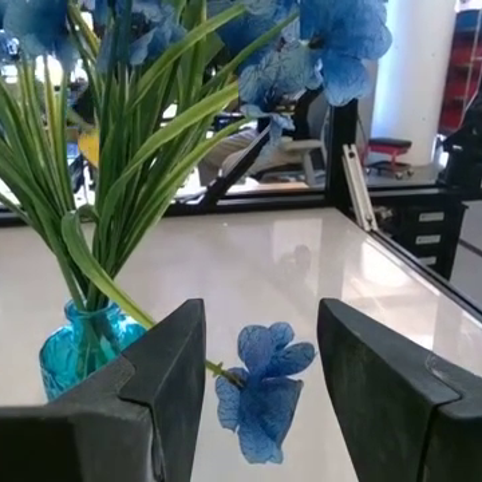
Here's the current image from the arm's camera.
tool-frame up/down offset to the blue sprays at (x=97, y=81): up: 5.8 cm
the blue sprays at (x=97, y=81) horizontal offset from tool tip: left: 5.9 cm
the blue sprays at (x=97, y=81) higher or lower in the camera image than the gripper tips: higher
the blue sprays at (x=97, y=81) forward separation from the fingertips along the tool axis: 8.6 cm
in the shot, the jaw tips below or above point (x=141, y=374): above
